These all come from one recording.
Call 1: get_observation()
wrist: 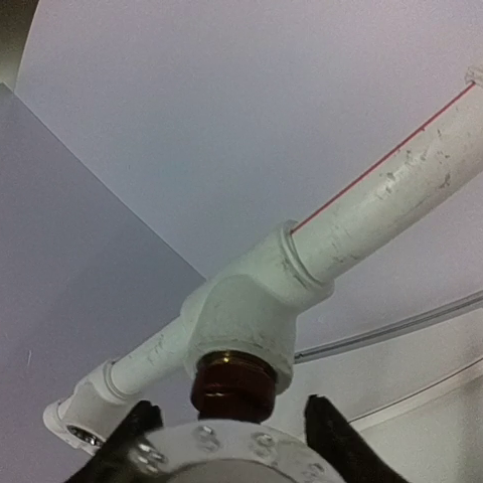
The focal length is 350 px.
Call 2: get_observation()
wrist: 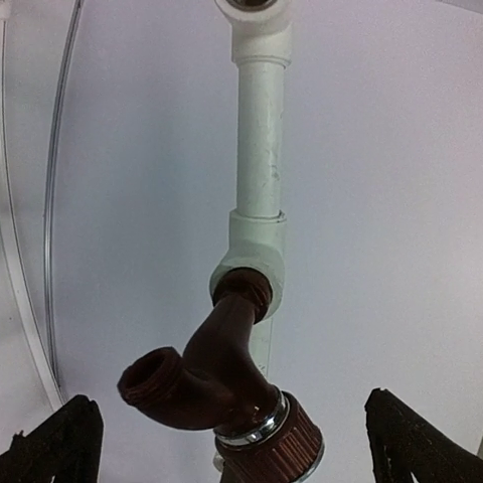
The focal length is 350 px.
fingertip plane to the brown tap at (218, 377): 7 mm
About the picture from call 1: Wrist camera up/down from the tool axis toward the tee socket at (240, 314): Up
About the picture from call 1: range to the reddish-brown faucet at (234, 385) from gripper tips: 11 mm
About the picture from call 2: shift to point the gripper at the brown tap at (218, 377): 6 mm left and 9 mm up
